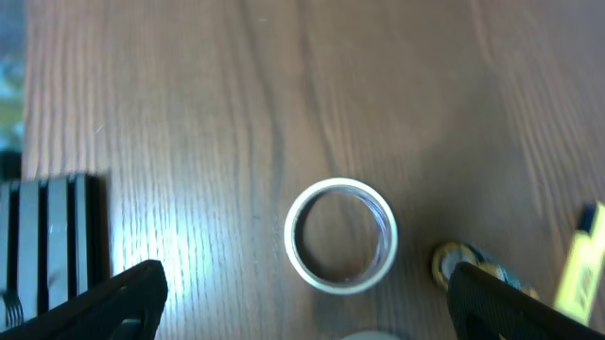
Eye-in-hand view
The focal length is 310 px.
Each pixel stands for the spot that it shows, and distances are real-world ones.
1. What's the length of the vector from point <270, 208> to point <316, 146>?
6.9 cm
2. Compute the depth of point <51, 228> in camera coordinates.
23.0 cm
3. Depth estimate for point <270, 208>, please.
26.7 cm
